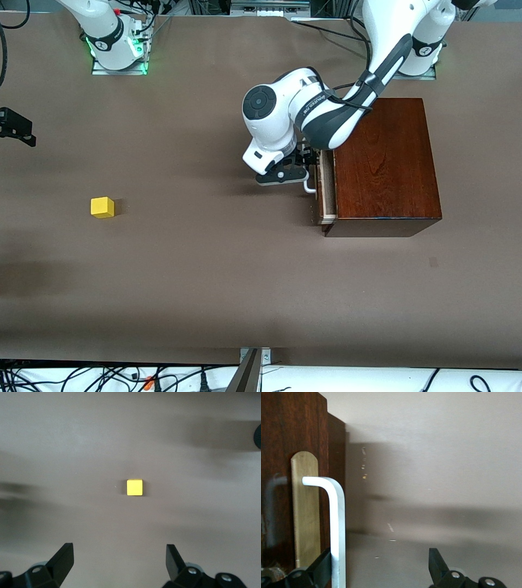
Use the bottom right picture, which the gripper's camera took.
Q1. nearest to the jaws — the brass plate at 305,508 or the handle bar at 337,531?
A1. The handle bar

